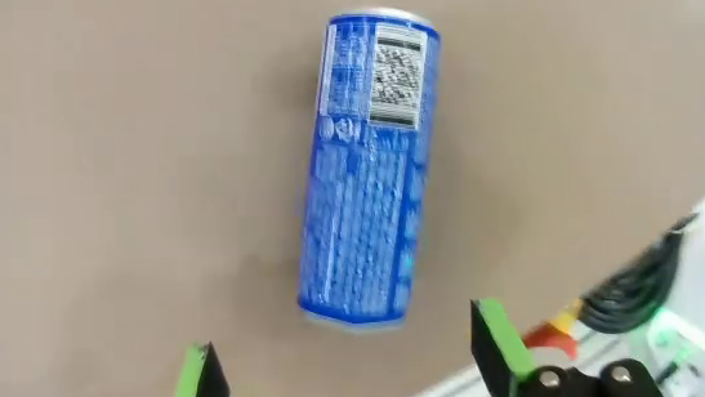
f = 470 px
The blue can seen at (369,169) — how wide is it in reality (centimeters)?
That'd be about 4.9 cm.
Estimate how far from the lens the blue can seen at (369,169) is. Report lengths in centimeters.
Maybe 18.6 cm.
